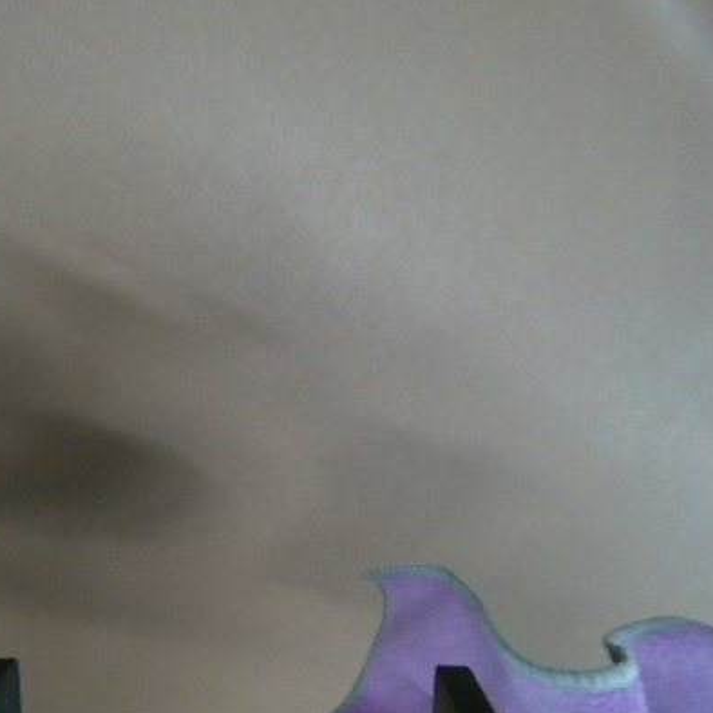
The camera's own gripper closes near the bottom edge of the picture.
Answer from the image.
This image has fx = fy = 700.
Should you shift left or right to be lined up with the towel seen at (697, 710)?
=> Right
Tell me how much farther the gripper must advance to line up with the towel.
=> 29 mm
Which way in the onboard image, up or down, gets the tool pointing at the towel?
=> Down
